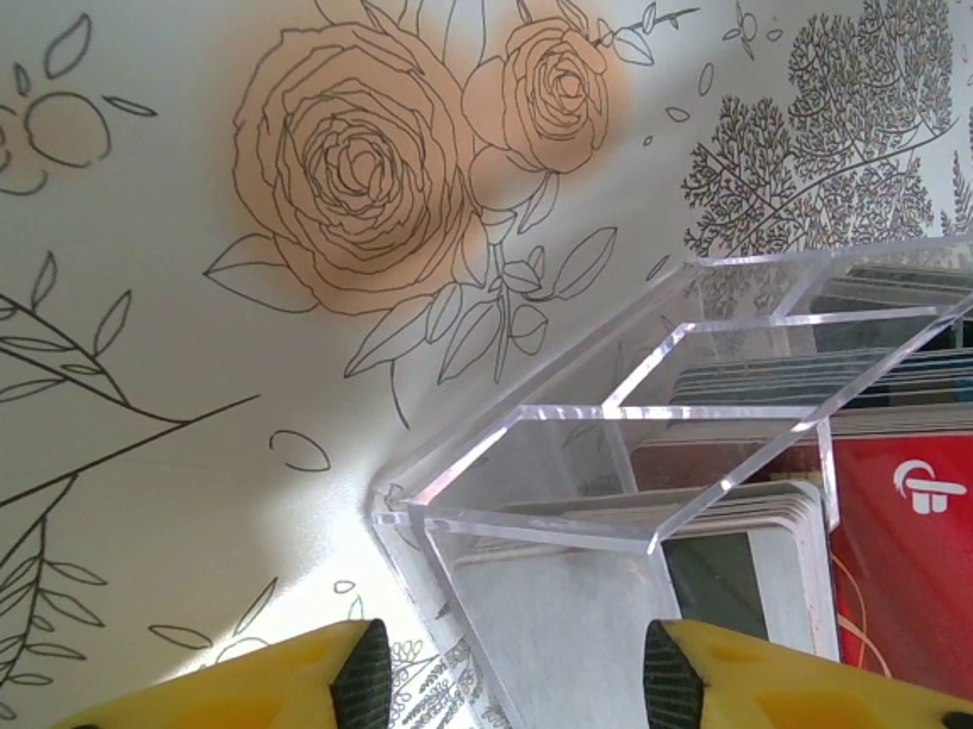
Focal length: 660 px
Report fingertip-to-red card seen at column 916, row 560 range. (in cm) Format: JSON
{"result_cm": 6.8}

